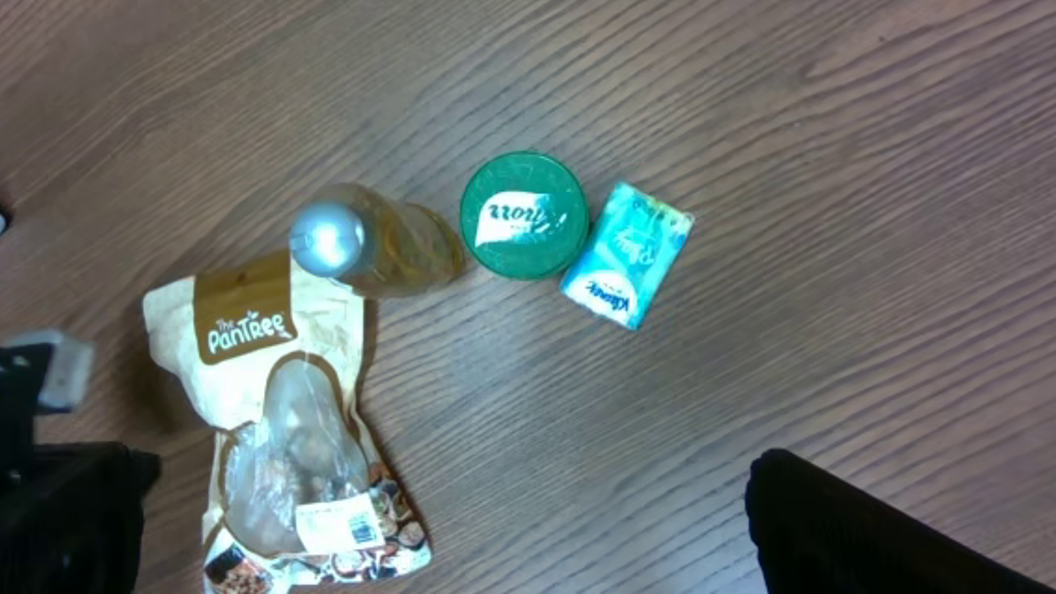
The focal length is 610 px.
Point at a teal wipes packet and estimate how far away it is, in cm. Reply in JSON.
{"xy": [617, 274], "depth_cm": 35.1}
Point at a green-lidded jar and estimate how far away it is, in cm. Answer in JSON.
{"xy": [526, 213], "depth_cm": 29.9}
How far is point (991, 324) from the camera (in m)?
0.339
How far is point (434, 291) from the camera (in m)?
0.398
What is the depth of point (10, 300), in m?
0.458
